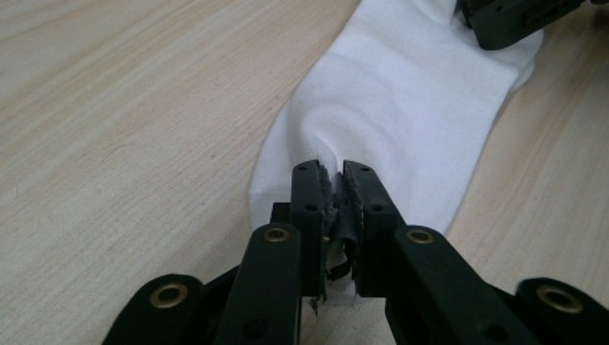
What's the depth to the surface at [481, 164]?
A: 26.1 cm
B: 13.6 cm
C: 96.1 cm
D: 50.1 cm

B: 13.6 cm

Estimate the real-world distance between the surface at [61, 130] and the surface at [73, 328].
A: 7.1 cm
B: 11.2 cm
C: 27.4 cm
D: 17.5 cm

A: 7.1 cm

how far apart the surface at [78, 16] and the surface at [42, 181]
A: 8.2 cm
B: 15.5 cm
C: 4.3 cm

A: 8.2 cm

Who's farther from the camera here, the surface at [78, 16] or the surface at [73, 328]?
A: the surface at [73, 328]
B: the surface at [78, 16]

B: the surface at [78, 16]

